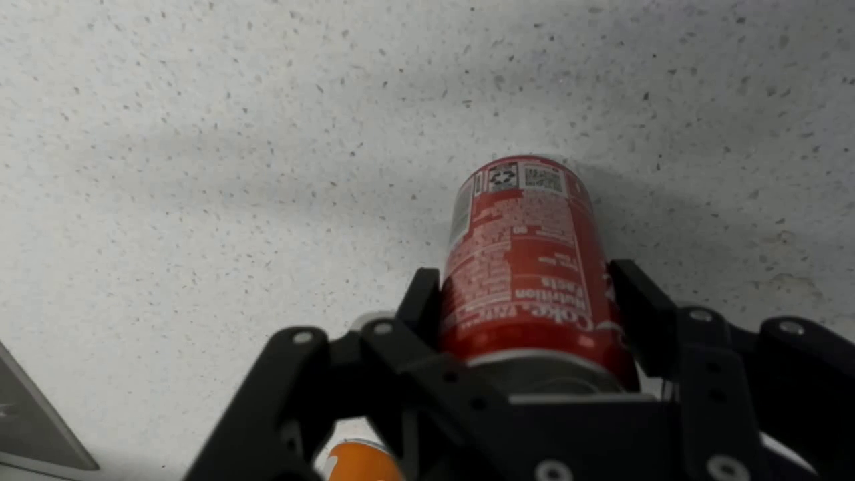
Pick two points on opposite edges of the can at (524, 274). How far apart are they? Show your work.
Actual size ~ 4.9 cm
Edge pixels: (444, 274), (608, 274)
Size in pixels = 608 - 444 = 164 px
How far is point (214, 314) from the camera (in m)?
0.30
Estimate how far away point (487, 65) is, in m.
0.18
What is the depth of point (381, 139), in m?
0.20
